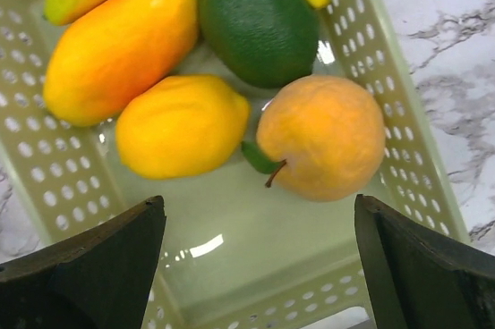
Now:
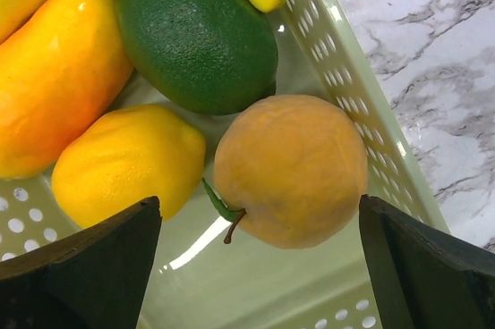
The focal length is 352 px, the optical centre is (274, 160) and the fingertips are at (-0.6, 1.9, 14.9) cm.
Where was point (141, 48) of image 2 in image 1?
[221, 19]
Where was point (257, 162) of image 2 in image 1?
[303, 117]
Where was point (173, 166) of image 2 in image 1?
[225, 122]
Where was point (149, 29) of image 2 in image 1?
[230, 4]
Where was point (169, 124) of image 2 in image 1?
[225, 88]
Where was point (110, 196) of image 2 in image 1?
[169, 141]
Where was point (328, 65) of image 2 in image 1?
[360, 55]
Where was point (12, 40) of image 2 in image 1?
[110, 2]
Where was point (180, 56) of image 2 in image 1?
[252, 28]
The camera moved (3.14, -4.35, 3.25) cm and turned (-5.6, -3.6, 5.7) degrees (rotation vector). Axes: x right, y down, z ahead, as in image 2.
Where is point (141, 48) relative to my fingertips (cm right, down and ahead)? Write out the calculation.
In image 1: (221, 19)
Lens distortion: small
With the camera's turn undone = (221, 19) rotated by (5.6, 3.6, -5.7) degrees = (226, -16)
Parallax in x = 226 − 141 = 85 px
Pixels from centre = 226 − 274 = -48 px
Depth = (focal length × move right − pixels from centre × move ahead) ÷ parallax = (352 × 3.14 − (-48) × 3.25) ÷ 85 = (1105.28 − (-156)) ÷ 85 = 1261.28 ÷ 85 = 14.8 cm
Right of the camera = (x − centre x) × depth ÷ focal length = (141 − 274) × 14.8 ÷ 352 = -5.6 cm
Down from the camera = (y − centre y) × depth ÷ focal length = (48 − 160) × 14.8 ÷ 352 = -4.7 cm
From the fingertips = (right, down, depth) − fingertips = (-5.6, -4.7, 14.8) − (-0.6, 1.9, 14.9) = (-5.0, -6.6, -0.1) cm
Between the fingers? no
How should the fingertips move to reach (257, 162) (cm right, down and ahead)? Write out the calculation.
In image 1: (303, 117)
Lens distortion: small
With the camera's turn undone = (303, 117) rotated by (5.6, 3.6, -5.7) degrees = (320, 77)
Parallax in y = 77 − 162 = -85 px
Pixels from centre = 77 − 160 = -83 px
Depth = (focal length × move down − pixels from centre × move ahead) ÷ parallax = (352 × (-4.35) − (-83) × 3.25) ÷ (-85) = (-1531.2 − (-269.75)) ÷ (-85) = -1261.45 ÷ (-85) = 14.8 cm
Right of the camera = (x − centre x) × depth ÷ focal length = (257 − 274) × 14.8 ÷ 352 = -0.7 cm
Down from the camera = (y − centre y) × depth ÷ focal length = (162 − 160) × 14.8 ÷ 352 = 0.1 cm
From the fingertips = (right, down, depth) − fingertips = (-0.7, 0.1, 14.8) − (-0.6, 1.9, 14.9) = (-0.1, -1.8, -0.1) cm
Between the fingers? maybe
